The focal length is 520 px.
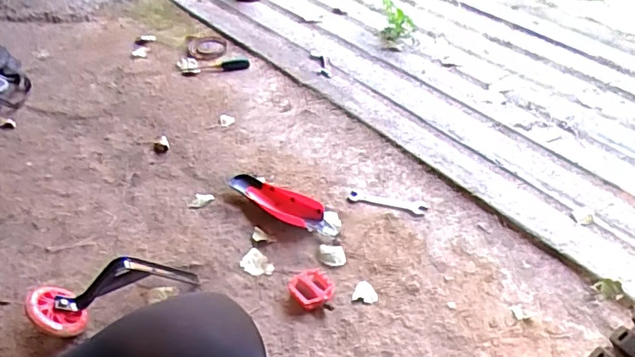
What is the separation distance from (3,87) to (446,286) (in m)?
1.312

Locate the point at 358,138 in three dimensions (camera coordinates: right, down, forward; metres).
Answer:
(0.108, -0.104, 1.351)

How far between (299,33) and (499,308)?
1218 mm

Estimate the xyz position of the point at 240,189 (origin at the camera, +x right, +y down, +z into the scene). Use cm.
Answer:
(-17.8, 2.6, 120.6)

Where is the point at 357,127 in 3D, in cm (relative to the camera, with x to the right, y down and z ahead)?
(10.6, -13.4, 137.1)

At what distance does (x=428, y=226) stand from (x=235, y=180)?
45.4 cm

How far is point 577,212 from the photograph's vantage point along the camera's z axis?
3.642 ft

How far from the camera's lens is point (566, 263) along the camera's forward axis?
3.420 feet

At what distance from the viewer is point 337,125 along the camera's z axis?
1.398 metres

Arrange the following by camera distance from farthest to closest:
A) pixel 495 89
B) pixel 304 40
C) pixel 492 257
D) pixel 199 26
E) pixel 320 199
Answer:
pixel 199 26
pixel 304 40
pixel 495 89
pixel 320 199
pixel 492 257

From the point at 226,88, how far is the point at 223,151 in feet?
1.147

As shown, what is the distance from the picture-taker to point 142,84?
163.7cm

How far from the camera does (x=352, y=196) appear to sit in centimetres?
120.2

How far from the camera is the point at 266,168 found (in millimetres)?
1303

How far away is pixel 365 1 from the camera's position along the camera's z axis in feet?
5.931

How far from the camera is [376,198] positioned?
1.200 m

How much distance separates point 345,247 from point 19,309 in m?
0.628

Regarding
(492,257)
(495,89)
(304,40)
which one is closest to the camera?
(492,257)

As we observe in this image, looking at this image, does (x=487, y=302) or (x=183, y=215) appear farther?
(x=183, y=215)

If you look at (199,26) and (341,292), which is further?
(199,26)

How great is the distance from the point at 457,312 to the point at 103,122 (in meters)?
1.092

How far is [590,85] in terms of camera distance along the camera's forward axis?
4.769ft

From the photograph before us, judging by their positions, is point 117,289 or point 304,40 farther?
point 304,40
